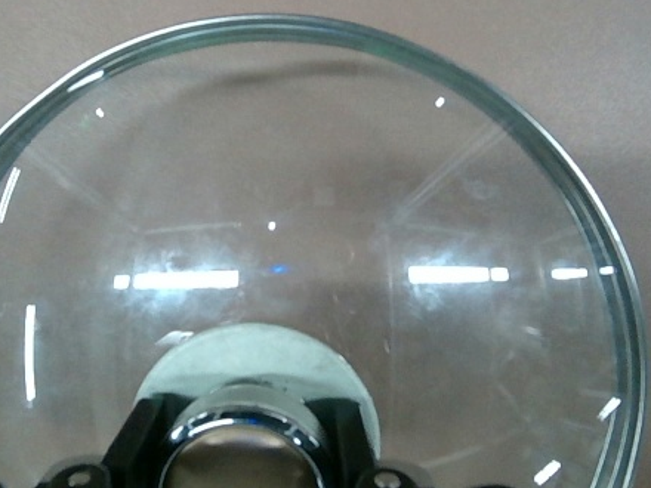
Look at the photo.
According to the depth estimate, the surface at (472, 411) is 24.7 cm from the camera.
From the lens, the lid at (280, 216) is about 23.2 cm away.
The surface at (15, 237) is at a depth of 22.1 cm.
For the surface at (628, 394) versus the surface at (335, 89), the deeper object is the surface at (335, 89).
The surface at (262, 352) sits 15.4 cm from the camera.
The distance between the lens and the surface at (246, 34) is 17.7 cm.
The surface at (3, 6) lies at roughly 22.2 cm from the camera.
